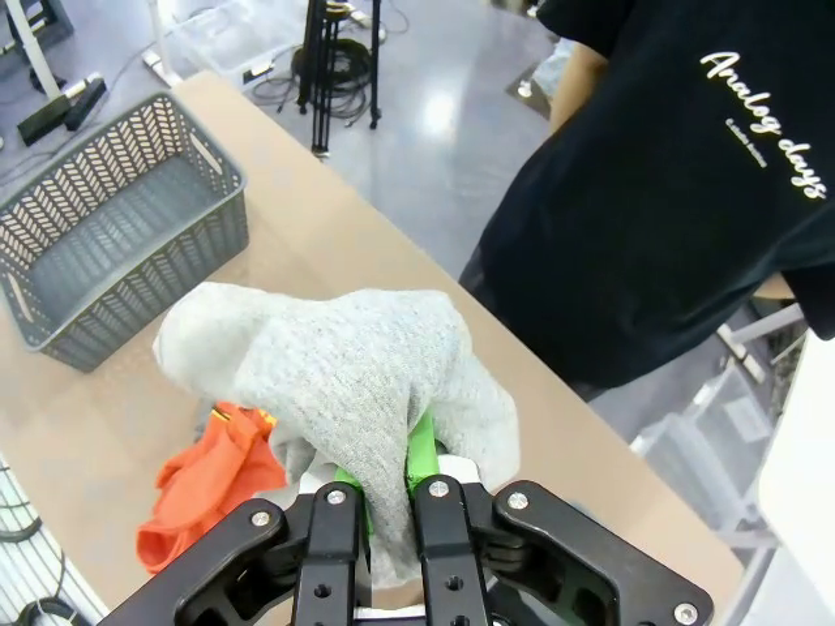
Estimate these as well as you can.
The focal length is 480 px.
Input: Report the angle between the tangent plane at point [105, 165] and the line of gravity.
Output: About 1 deg.
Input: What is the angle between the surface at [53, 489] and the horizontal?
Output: About 0 deg.
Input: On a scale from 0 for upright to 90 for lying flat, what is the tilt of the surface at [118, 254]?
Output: About 89 deg.
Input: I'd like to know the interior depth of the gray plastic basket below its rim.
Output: About 12.3 cm.
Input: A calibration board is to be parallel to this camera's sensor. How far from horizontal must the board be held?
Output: About 24 deg.
